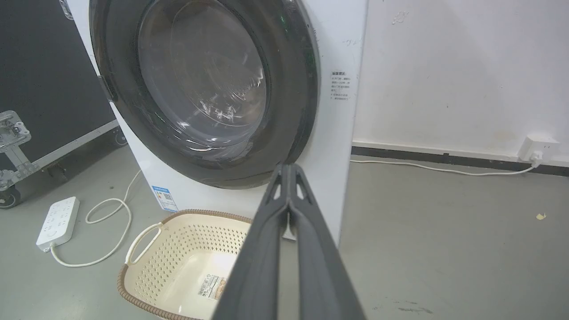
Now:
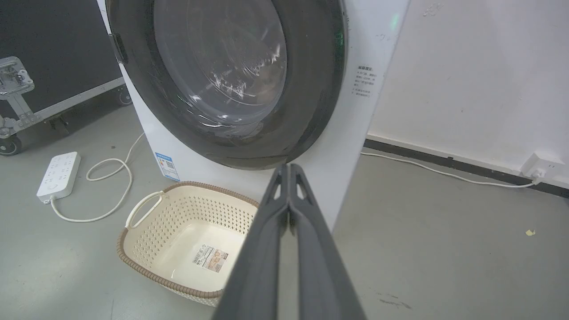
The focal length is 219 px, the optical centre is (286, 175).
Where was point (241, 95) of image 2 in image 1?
[228, 117]
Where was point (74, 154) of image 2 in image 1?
[73, 198]
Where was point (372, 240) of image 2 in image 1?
[381, 246]
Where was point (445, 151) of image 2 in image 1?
[440, 148]
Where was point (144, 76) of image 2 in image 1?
[133, 112]
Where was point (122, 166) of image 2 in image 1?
[121, 205]
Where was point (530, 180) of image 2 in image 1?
[530, 164]
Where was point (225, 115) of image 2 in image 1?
[214, 138]
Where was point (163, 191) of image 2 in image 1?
[162, 222]
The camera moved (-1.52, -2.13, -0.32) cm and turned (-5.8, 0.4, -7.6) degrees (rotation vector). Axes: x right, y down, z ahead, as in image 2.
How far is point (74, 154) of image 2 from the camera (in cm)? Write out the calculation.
Same point in image 1: (73, 198)
Lens distortion: too large to triangulate
Estimated depth ≈ 88.1 cm
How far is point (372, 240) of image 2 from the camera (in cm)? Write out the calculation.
Same point in image 1: (381, 246)
Lens distortion: small
Without the rotation = (381, 246) rotated by (5.8, -0.4, 7.6) degrees = (368, 233)
Parallax in y = 233 - 240 = -7 px, too small to triangulate
Estimated depth ≈ 69.5 cm
